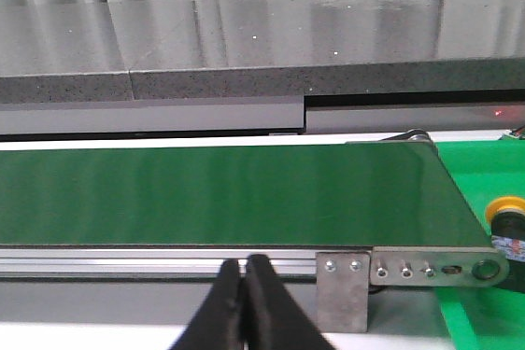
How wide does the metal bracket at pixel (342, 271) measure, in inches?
1.3 inches
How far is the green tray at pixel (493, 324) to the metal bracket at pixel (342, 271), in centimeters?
11.5 centimeters
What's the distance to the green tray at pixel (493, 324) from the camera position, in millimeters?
315 millimeters
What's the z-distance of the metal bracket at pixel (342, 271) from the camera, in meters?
0.295 meters
